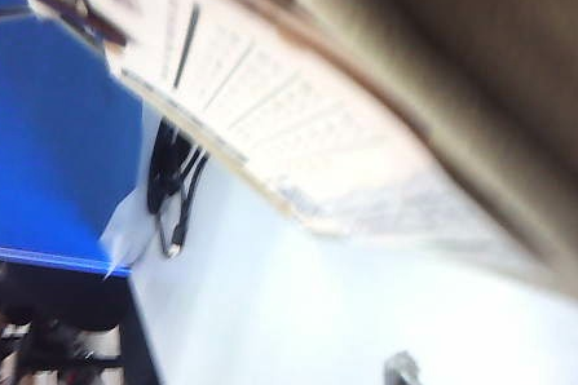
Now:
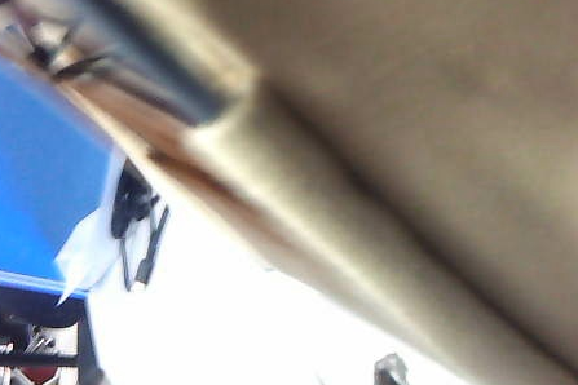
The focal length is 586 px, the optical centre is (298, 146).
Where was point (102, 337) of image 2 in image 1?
[147, 301]
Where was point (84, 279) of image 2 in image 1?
[126, 256]
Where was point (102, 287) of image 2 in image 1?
[143, 262]
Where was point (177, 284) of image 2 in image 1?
[209, 237]
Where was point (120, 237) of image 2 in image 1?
[156, 212]
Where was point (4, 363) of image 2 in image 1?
[51, 369]
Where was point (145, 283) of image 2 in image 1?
[180, 245]
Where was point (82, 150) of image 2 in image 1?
[115, 141]
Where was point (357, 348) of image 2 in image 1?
[351, 237]
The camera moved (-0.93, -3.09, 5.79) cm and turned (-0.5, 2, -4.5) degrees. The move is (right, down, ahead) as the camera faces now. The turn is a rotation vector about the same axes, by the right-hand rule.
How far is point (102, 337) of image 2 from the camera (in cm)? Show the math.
Same point in image 1: (147, 301)
Lens distortion: small
Corrected for the turn = (147, 301) rotated by (0.5, -2, 4.5) degrees = (114, 284)
Parallax in y = 284 − 337 = -53 px
Pixels from centre = 284 − 146 = 138 px
Depth = (focal length × move down − pixels from centre × move ahead) / parallax = (586 × (-3.09) − 138 × 5.79) / (-53) = (-1810.74 − 799.02) / (-53) = -2609.76 / (-53) = 49.2 cm
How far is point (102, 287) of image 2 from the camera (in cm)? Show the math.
Same point in image 1: (143, 262)
Lens distortion: small
Corrected for the turn = (143, 262) rotated by (0.5, -2, 4.5) degrees = (113, 244)
Parallax in y = 244 − 287 = -43 px
Pixels from centre = 244 − 146 = 98 px
Depth = (focal length × move down − pixels from centre × move ahead) / parallax = (586 × (-3.09) − 98 × 5.79) / (-43) = (-1810.74 − 567.42) / (-43) = -2378.16 / (-43) = 55.3 cm
